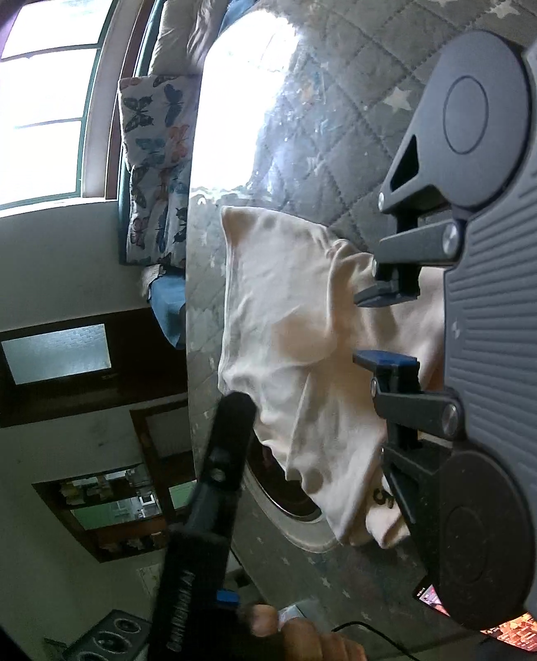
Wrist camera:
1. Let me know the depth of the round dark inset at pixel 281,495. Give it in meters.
0.397 metres
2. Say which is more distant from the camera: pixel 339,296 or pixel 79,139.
pixel 79,139
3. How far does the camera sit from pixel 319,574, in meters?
0.334 metres
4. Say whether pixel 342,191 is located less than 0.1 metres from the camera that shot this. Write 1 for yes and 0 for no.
0
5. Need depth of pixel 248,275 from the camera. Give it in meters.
0.349 metres
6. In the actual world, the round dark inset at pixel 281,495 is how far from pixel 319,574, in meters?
0.140 metres
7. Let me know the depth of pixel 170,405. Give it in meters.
2.561 metres
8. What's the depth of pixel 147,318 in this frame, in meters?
2.244 metres
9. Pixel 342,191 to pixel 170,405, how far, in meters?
2.699 metres
